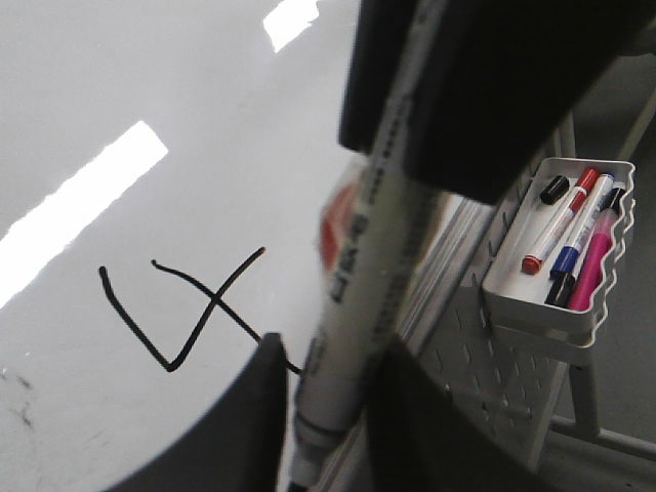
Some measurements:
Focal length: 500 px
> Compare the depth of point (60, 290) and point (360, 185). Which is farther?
Point (60, 290)
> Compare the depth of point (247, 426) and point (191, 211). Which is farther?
Point (191, 211)
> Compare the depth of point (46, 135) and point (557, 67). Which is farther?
Point (46, 135)
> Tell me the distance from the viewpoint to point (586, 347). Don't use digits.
Forty-one centimetres
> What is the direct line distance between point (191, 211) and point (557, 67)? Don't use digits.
Nineteen centimetres
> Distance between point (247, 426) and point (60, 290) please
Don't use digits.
Fifteen centimetres
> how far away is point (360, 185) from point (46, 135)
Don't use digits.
Nineteen centimetres
